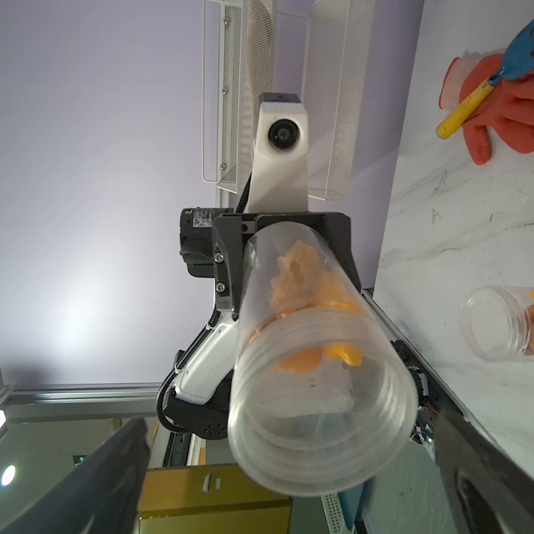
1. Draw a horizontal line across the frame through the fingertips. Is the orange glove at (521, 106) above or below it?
above
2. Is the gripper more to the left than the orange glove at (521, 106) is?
yes
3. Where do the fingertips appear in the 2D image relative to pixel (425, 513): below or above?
above
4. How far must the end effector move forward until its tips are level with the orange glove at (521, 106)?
33.8 centimeters
